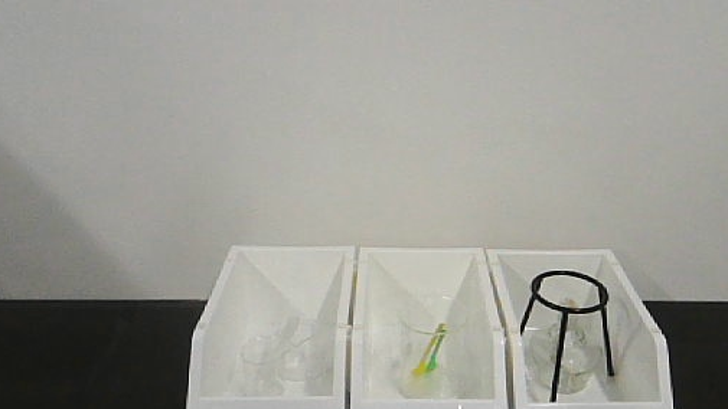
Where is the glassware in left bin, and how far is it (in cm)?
(265, 366), 82.4 cm
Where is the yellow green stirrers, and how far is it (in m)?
(427, 365), 0.816 m
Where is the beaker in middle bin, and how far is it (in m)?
(425, 320), 0.893 m
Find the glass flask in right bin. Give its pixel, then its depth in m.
(577, 372), 0.813 m
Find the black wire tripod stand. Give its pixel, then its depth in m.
(604, 288), 0.846 m
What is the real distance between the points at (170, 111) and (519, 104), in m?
0.43
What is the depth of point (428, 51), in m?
0.84
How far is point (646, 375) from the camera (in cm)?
73.0
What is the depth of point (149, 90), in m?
0.86
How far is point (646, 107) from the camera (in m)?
0.87
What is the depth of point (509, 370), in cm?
70.6
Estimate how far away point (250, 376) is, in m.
0.82
